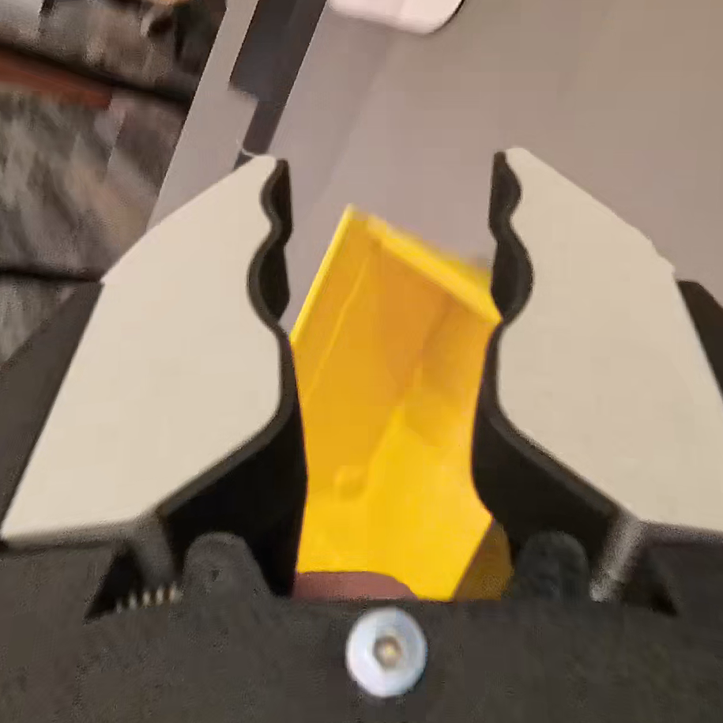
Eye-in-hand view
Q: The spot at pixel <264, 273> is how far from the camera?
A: 3.8 inches.
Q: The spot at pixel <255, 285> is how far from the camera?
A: 3.7 inches.
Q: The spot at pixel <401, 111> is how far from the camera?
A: 17.8 inches.
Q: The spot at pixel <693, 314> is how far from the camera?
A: 3.3 inches.
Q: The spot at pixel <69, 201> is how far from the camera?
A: 112.9 inches.
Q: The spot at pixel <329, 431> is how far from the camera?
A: 17.5 inches.
